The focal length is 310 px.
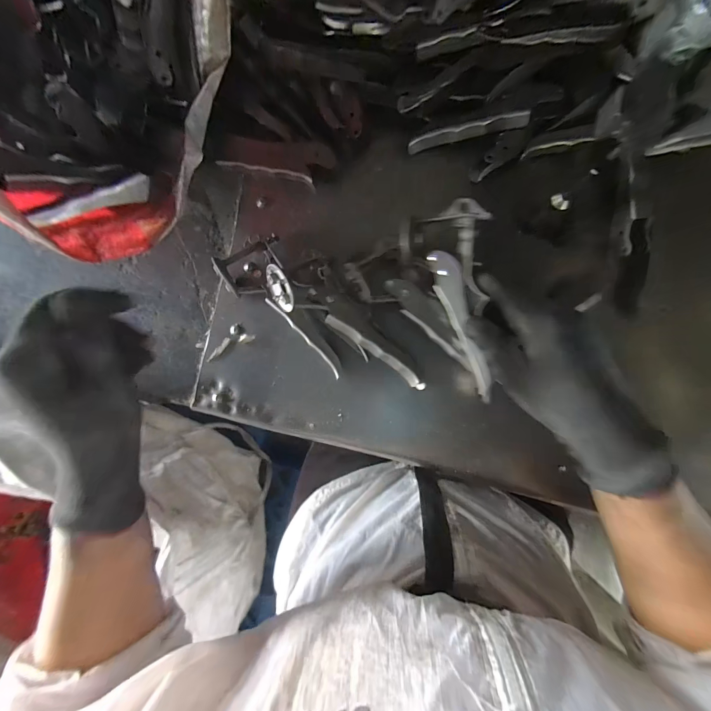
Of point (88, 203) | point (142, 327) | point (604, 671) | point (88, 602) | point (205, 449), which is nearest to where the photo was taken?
point (604, 671)

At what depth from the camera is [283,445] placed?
1.013m

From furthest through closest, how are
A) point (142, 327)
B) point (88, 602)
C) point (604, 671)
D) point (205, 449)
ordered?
point (205, 449) → point (142, 327) → point (88, 602) → point (604, 671)

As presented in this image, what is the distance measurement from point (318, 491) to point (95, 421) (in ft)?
0.907

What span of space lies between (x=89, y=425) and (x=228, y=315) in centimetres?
16.7

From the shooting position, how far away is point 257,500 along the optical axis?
3.062ft

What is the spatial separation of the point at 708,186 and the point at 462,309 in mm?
373

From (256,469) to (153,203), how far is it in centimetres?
85.7

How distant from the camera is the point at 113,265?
33.8 cm

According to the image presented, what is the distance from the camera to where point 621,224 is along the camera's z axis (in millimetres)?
281

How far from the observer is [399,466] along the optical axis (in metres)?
0.400

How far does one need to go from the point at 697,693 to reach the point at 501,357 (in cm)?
22.7

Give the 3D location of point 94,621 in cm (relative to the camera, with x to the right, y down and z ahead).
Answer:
(-16.9, 17.2, 20.1)

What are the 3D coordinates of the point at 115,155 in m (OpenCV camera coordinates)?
(-0.218, -0.181, 0.282)

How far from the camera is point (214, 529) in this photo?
0.692 meters

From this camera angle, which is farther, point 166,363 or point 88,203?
point 166,363

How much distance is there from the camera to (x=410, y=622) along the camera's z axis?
0.188 meters

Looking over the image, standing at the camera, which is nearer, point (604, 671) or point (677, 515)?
point (604, 671)

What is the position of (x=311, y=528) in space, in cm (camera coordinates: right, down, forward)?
(-5.1, 19.8, 35.7)

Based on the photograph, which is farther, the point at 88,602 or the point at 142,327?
the point at 142,327

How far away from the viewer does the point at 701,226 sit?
38.1 cm

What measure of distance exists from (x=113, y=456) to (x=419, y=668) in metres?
0.212

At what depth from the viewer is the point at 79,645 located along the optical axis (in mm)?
195
